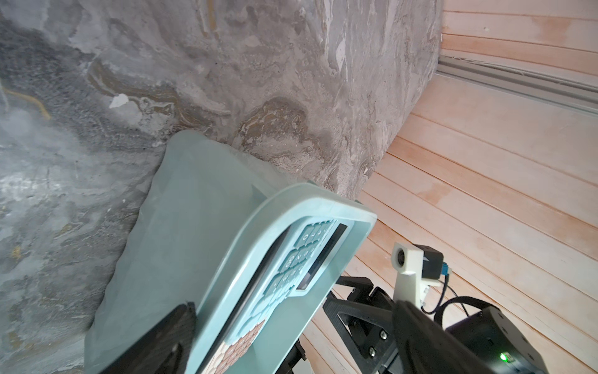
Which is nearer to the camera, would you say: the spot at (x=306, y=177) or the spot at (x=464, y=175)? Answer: The spot at (x=306, y=177) is closest.
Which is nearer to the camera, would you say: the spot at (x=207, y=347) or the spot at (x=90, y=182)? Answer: The spot at (x=207, y=347) is closest.
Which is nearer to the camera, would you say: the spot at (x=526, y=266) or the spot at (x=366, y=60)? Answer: The spot at (x=366, y=60) is closest.
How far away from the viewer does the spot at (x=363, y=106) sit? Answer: Maybe 38.5 centimeters.
